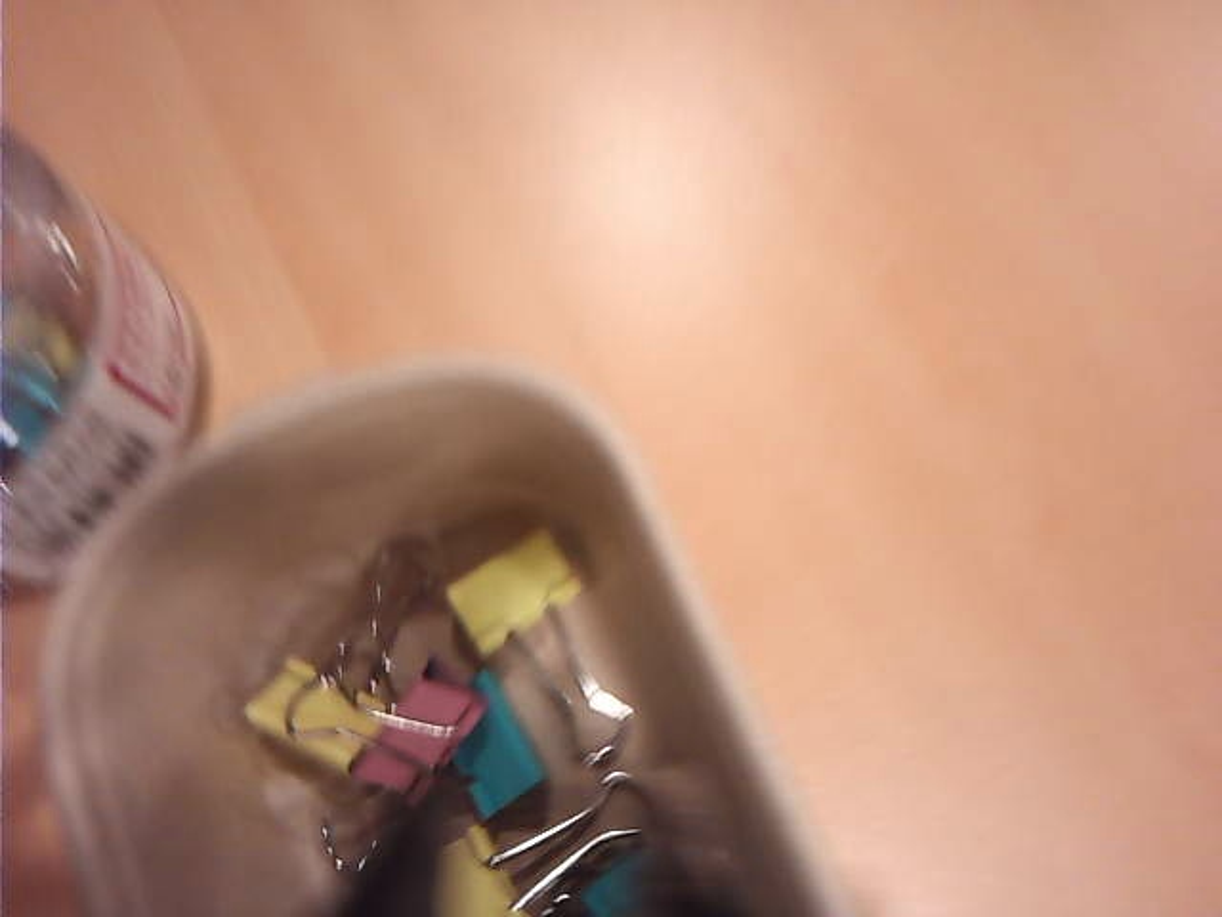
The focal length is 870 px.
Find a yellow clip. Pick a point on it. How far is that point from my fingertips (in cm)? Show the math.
Where the fingertips would meet: at (540, 793), depth: about 9.6 cm
Yellow clip: at (506, 593), depth: about 18.9 cm
Ahead = object depth - fingertip depth = 18.9 - 9.6 = 9.3 cm
Right of the fingertips: about -1.6 cm
Down from the fingertips: about -0.7 cm
Total distance = sqrt(ahead^2 + right^2 + down^2) = sqrt(9.3^2 + (-1.6)^2 + (-0.7)^2) = 9.5 cm
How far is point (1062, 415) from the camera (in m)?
0.214
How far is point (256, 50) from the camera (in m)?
0.254
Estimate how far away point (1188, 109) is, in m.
0.240
